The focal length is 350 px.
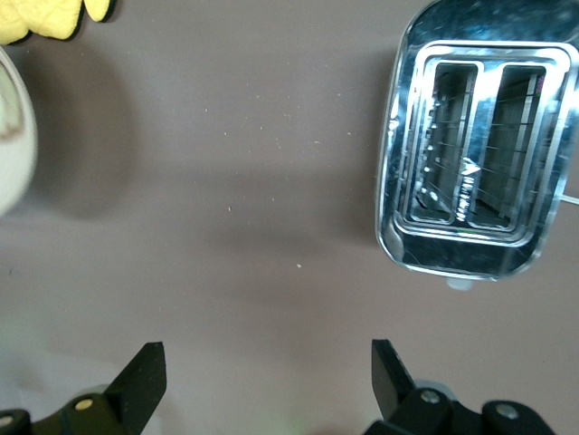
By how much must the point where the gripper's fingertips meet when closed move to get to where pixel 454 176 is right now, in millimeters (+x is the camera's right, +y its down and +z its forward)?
(164, -100, 164)

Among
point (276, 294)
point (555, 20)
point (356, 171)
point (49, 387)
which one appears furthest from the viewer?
point (49, 387)

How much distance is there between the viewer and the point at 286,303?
1.924 ft

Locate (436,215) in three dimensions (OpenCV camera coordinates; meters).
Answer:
(0.139, -0.004, 0.336)

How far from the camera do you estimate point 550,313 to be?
1.633ft

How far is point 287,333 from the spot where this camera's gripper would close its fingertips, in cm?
45.8

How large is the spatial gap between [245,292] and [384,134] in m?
0.380

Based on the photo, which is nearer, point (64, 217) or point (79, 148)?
point (79, 148)

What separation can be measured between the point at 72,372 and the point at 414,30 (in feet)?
2.843

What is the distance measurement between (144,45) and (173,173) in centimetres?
19.6

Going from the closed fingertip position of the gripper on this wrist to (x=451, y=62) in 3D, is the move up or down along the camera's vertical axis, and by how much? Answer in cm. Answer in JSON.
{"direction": "up", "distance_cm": 19.1}

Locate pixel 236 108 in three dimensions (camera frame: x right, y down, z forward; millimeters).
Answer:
(-82, -165, 522)

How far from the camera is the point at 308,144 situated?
51.3 cm

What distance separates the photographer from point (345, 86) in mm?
482

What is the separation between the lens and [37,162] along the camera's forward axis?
2.038 ft

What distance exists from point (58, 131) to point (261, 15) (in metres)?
0.398

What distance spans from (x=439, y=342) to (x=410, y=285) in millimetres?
104

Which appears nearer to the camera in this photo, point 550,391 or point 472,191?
point 472,191

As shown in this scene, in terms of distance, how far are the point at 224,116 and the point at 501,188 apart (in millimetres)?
381

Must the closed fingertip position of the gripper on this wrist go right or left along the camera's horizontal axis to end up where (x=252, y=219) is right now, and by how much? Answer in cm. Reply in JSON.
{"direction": "left", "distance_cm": 5.1}

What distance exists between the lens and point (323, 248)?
548 millimetres

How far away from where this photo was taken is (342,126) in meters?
0.496

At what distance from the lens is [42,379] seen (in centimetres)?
75.9

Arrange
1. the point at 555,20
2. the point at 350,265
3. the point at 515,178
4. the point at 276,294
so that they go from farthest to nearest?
the point at 276,294, the point at 350,265, the point at 515,178, the point at 555,20

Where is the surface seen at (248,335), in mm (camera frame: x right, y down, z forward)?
(-77, 207, 618)

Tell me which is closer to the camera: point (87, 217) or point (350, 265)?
point (350, 265)

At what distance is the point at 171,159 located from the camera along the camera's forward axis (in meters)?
0.564
